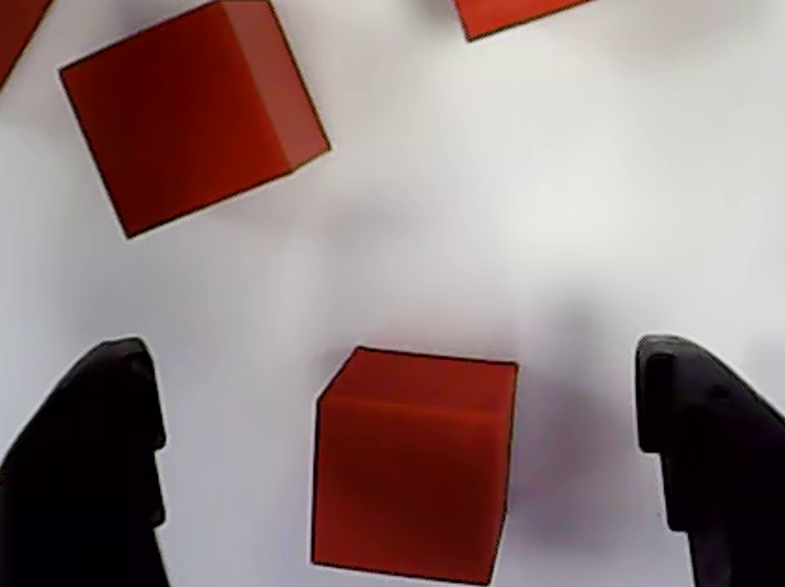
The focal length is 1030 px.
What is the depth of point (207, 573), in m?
0.139
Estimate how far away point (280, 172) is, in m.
0.111
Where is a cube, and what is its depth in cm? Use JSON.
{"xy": [411, 466], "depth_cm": 11.4}
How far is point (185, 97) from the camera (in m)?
0.110
